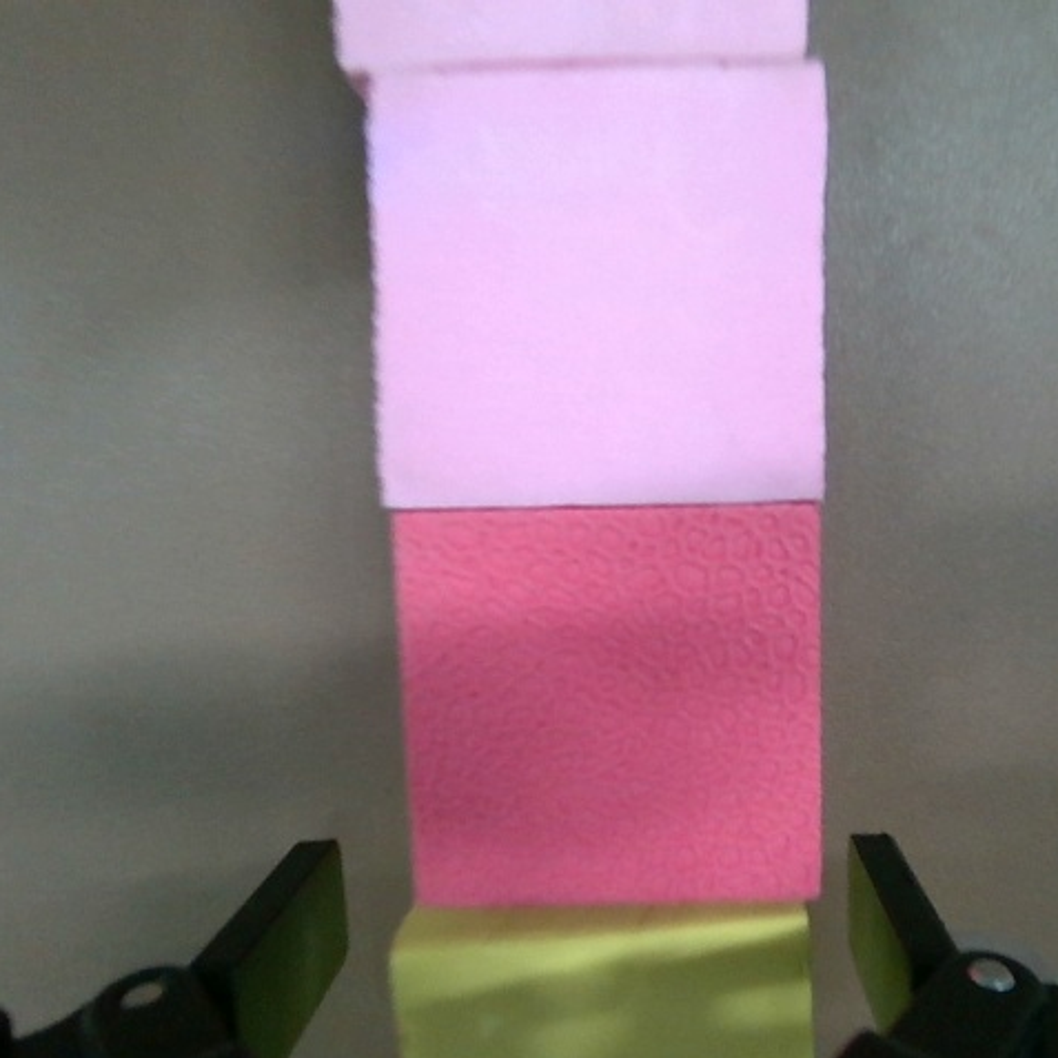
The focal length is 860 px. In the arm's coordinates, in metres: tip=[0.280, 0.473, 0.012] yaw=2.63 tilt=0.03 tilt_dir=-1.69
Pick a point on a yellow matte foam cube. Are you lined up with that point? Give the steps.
Yellow matte foam cube: pixel (599, 983)
Going straight down, the gripper lands at: (600, 848)
Gap right in the image ≈ 0.002 m
Gap up in the image ≈ -0.006 m
Image right, in the arm's axes = (cos(yaw), sin(yaw)) = (cos(2.63), sin(2.63)) = (-0.872, 0.490)
Image up, in the arm's axes = (-sin(yaw), cos(yaw)) = (-0.490, -0.872)
Move = gap right × image right + gap up × image up = 0.002 × (-0.872, 0.490) + (-0.006) × (-0.490, -0.872) = (0.001, 0.006) m
New position = tip + move = (0.280, 0.473) + (0.001, 0.006) = (0.281, 0.479) m
Distance to move = √(0.001² + 0.006²) = 0.006 m
Lined up (within 0.02 m)? 0.006 < 0.02, so yes
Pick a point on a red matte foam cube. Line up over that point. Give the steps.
Red matte foam cube: pixel (617, 702)
Going straight down, the gripper lands at: (600, 848)
Gap right in the image ≈ 0.005 m
Gap up in the image ≈ 0.037 m
Image right, in the arm's axes = (cos(yaw), sin(yaw)) = (cos(2.63), sin(2.63)) = (-0.872, 0.490)
Image up, in the arm's axes = (-sin(yaw), cos(yaw)) = (-0.490, -0.872)
Move = gap right × image right + gap up × image up = 0.005 × (-0.872, 0.490) + 0.037 × (-0.490, -0.872) = (-0.022, -0.030) m
New position = tip + move = (0.280, 0.473) + (-0.022, -0.030) = (0.258, 0.443) m
Distance to move = √((-0.022)² + (-0.030)²) = 0.037 m
Lined up before moving (within 0.02 m)? 0.037 ≥ 0.02, so no
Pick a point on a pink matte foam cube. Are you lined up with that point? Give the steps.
Pink matte foam cube: pixel (599, 282)
Going straight down, the gripper lands at: (600, 848)
Gap right in the image ≈ 0.005 m
Gap up in the image ≈ 0.098 m
Image right, in the arm's axes = (cos(yaw), sin(yaw)) = (cos(2.63), sin(2.63)) = (-0.872, 0.490)
Image up, in the arm's axes = (-sin(yaw), cos(yaw)) = (-0.490, -0.872)
Move = gap right × image right + gap up × image up = 0.005 × (-0.872, 0.490) + 0.098 × (-0.490, -0.872) = (-0.052, -0.083) m
New position = tip + move = (0.280, 0.473) + (-0.052, -0.083) = (0.228, 0.390) m
Distance to move = √((-0.052)² + (-0.083)²) = 0.098 m
Lined up (within 0.02 m)? 0.098 ≥ 0.02, so no
